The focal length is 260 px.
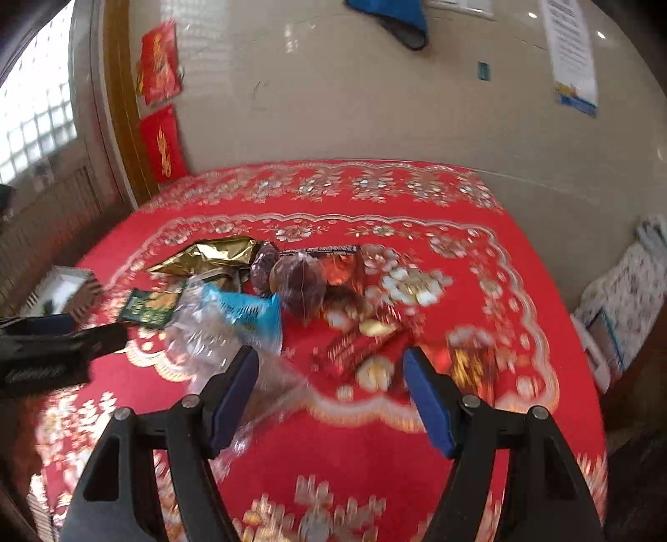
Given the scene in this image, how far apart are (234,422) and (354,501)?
10.3 cm

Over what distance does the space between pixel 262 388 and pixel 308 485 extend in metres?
0.073

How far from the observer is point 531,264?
25.4 centimetres

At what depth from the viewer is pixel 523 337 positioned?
0.183 metres

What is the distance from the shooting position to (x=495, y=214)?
349 millimetres

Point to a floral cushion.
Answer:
(634, 284)

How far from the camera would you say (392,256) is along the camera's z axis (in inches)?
11.22

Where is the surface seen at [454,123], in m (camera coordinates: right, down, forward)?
(0.296, -0.379, 0.477)

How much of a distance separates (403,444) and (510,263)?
247 millimetres

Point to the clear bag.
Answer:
(209, 334)

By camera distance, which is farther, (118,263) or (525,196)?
(525,196)

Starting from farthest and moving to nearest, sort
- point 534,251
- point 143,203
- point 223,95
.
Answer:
point 143,203
point 223,95
point 534,251

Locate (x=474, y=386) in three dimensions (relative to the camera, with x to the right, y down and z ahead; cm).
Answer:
(9.8, 7.2, 14.5)

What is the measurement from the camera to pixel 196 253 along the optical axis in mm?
270

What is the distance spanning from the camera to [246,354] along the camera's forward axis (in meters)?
0.105

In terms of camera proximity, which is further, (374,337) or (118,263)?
(118,263)

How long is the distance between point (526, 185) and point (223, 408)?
78.3cm

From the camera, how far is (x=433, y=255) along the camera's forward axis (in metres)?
0.281

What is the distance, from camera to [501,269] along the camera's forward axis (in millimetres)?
251

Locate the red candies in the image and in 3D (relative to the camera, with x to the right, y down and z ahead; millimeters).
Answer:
(359, 346), at (22, 49, 189)
